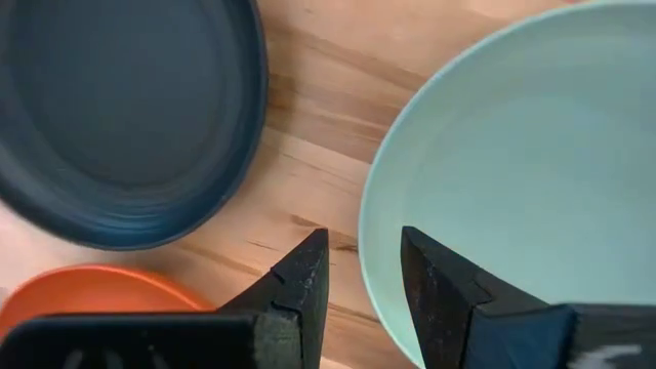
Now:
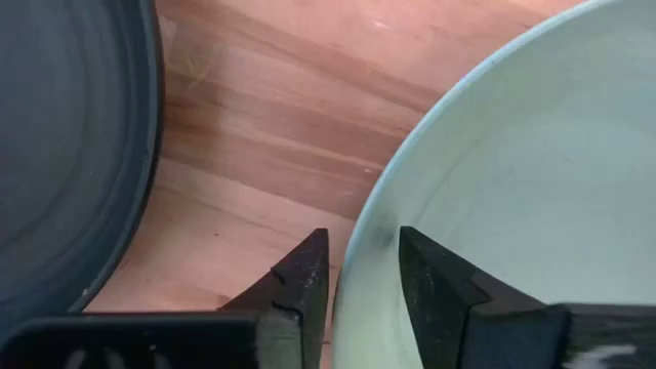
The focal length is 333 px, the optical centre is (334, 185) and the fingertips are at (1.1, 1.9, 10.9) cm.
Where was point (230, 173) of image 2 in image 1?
[301, 135]
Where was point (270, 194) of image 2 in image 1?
[325, 148]
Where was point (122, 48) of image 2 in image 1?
[243, 59]
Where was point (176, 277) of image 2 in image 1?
[268, 202]
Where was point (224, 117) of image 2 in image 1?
[298, 99]
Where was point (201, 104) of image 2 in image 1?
[284, 91]
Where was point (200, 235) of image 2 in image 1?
[283, 175]
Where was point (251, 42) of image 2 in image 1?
[317, 52]
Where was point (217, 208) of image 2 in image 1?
[293, 157]
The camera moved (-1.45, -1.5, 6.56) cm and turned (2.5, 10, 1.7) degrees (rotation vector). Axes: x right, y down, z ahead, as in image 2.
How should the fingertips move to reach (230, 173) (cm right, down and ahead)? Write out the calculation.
Same point in image 1: (301, 135)
Lens distortion: small
With the camera's turn undone = (301, 135) rotated by (-2.5, -10, -1.7) degrees = (240, 150)
Shift in y = 150 - 173 = -23 px
Pixels from centre = 150 - 185 = -35 px
Depth = (focal length * move down - pixels from centre * move ahead) / shift = (333 * (-1.5) - (-35) * 6.56) / (-23) = (-499.5 - (-229.6)) / (-23) = -269.9 / (-23) = 11.7 cm
Right of the camera = (x - centre x) * depth / focal length = (230 - 334) * 11.7 / 333 = -3.7 cm
Down from the camera = (y - centre y) * depth / focal length = (173 - 185) * 11.7 / 333 = -0.4 cm
From the fingertips = (right, down, depth) - fingertips = (-3.7, -0.4, 11.7) - (1.1, 1.9, 10.9) = (-4.8, -2.3, 0.8) cm
Between the fingers? no
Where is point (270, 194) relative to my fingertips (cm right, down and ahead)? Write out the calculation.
Same point in image 1: (325, 148)
Lens distortion: small
With the camera's turn undone = (325, 148) rotated by (-2.5, -10, -1.7) degrees = (265, 163)
Shift in y = 163 - 194 = -31 px
Pixels from centre = 163 - 185 = -22 px
Depth = (focal length * move down - pixels from centre * move ahead) / shift = (333 * (-1.5) - (-22) * 6.56) / (-31) = (-499.5 - (-144.32)) / (-31) = -355.18 / (-31) = 11.5 cm
Right of the camera = (x - centre x) * depth / focal length = (270 - 334) * 11.5 / 333 = -2.2 cm
Down from the camera = (y - centre y) * depth / focal length = (194 - 185) * 11.5 / 333 = 0.3 cm
From the fingertips = (right, down, depth) - fingertips = (-2.2, 0.3, 11.5) - (1.1, 1.9, 10.9) = (-3.3, -1.6, 0.6) cm
Between the fingers? maybe
